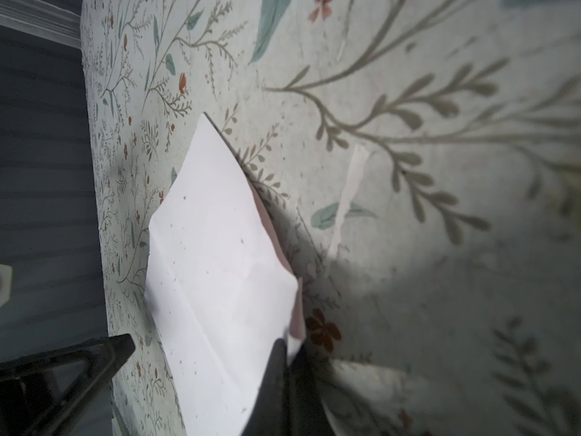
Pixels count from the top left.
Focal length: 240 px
Need the farther of the spot at column 487, row 280 and the spot at column 336, row 408 from the camera. the spot at column 336, row 408
Tell me how far into the scene the spot at column 362, row 358 sits, measured from the camera. Give it in cm. Round it. Write numbers in words. eight centimetres
How much further from the lens than the spot at column 415, row 224 is the spot at column 8, row 217 in cm? Round it. Write numbers in words. thirty-nine centimetres
How far back from the lens is the spot at column 181, row 122 in cm? Round it. Write numbers in words. sixteen centimetres
Distance, the spot at column 415, row 224 to the spot at column 8, row 217 in cm? Round it. Write numbers in words. sixty-eight centimetres
